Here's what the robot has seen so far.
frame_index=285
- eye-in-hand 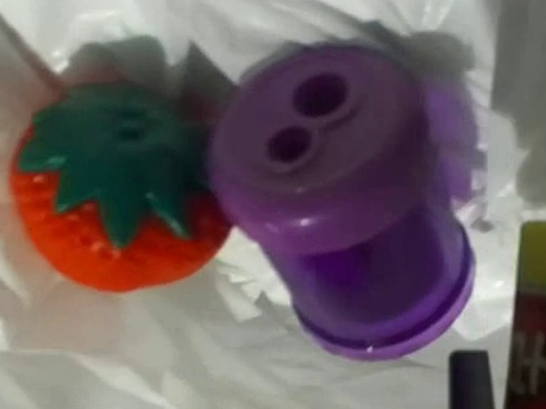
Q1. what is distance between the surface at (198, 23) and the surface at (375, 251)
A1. 5.7 centimeters or so.

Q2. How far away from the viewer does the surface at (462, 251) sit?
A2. Looks like 19.8 centimeters.

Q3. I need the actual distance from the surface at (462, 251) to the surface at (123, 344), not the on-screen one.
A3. Estimated: 9.1 centimeters.

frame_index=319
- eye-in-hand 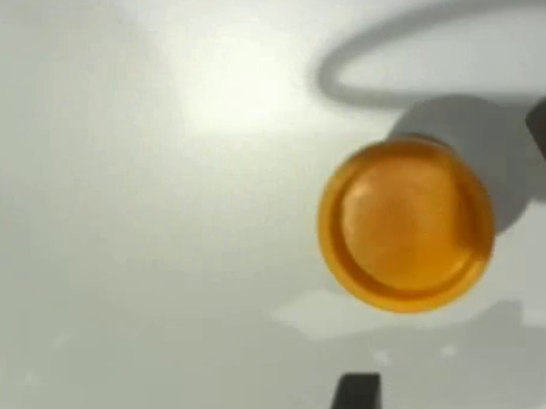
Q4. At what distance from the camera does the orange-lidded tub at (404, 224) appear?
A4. Maybe 24.6 centimeters.

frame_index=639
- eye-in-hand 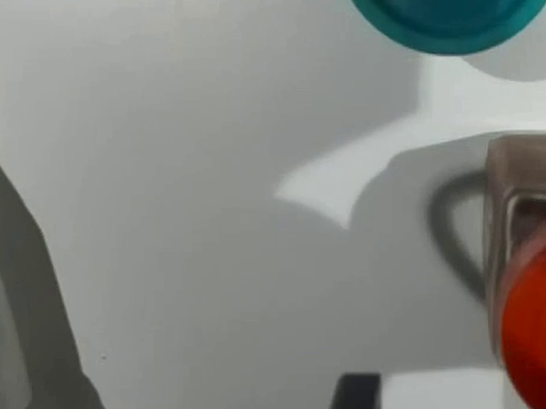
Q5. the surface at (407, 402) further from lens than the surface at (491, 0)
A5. Yes

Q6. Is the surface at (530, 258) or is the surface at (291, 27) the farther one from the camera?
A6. Farther: the surface at (291, 27)

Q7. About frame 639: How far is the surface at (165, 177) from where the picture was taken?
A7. Looks like 27.3 centimeters.

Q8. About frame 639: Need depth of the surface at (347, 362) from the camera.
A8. It's 27.6 centimeters away.

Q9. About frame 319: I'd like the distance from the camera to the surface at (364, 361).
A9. It's roughly 31.9 centimeters from the lens.

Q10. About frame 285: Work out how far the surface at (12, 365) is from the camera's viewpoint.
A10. The depth is 21.8 centimeters.

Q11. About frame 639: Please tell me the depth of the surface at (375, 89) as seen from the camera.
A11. It's about 25.4 centimeters away.

